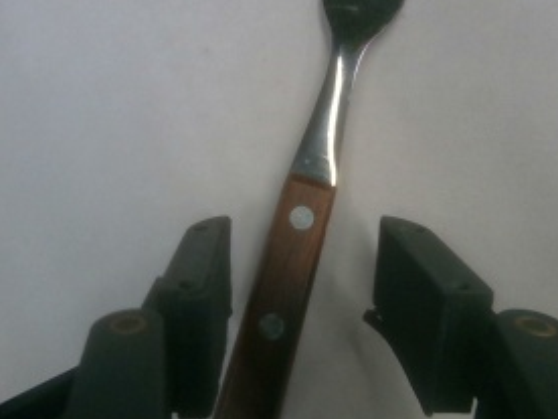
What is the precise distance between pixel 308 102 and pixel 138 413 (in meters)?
0.093

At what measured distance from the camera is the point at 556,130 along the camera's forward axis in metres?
0.121

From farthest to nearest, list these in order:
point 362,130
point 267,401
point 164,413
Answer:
1. point 362,130
2. point 267,401
3. point 164,413

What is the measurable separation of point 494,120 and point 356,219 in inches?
1.84

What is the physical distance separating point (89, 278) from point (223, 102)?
0.198ft

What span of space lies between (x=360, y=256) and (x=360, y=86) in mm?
47

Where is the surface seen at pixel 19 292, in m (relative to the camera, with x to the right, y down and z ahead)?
(-0.070, 0.022, 0.115)

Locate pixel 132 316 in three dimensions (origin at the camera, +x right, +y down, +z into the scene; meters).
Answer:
(-0.024, 0.017, 0.070)

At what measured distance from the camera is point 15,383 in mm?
111

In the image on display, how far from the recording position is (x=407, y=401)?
0.110 meters

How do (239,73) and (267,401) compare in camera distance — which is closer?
(267,401)

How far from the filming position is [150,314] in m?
0.070

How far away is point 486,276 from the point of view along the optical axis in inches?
4.53

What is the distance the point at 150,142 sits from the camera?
0.398 feet

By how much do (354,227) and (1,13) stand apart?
0.121 meters

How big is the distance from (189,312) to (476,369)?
1.86 inches

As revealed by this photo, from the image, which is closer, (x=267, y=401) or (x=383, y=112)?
(x=267, y=401)

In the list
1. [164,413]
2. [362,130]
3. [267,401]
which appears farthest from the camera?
[362,130]

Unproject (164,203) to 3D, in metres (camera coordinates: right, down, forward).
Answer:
(-0.031, -0.002, 0.119)

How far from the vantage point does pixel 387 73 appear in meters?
0.124

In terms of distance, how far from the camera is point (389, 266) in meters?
0.090

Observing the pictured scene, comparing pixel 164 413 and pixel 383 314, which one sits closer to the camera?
pixel 164 413

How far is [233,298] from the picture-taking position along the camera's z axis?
0.372ft
